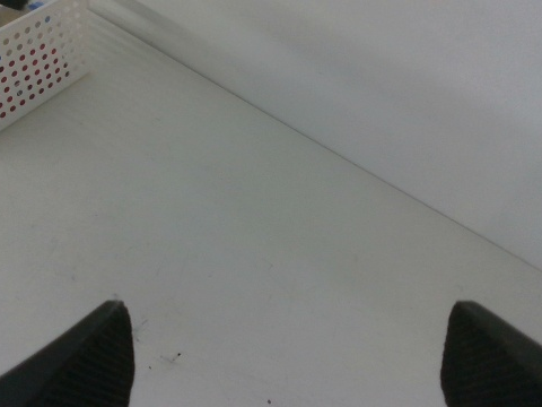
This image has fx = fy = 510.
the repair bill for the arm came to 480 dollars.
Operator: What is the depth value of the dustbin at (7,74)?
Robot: That's 61.3 centimeters.
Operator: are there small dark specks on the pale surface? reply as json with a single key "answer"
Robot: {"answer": "yes"}
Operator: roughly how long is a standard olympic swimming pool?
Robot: 50 metres
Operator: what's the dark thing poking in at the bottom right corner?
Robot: one of the gripper's fingers
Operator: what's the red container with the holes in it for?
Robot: the container with the holes is actually white, not red, and it looks like a basket or bin for holding things.
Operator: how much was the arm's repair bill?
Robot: the repair bill was 480 dollars.
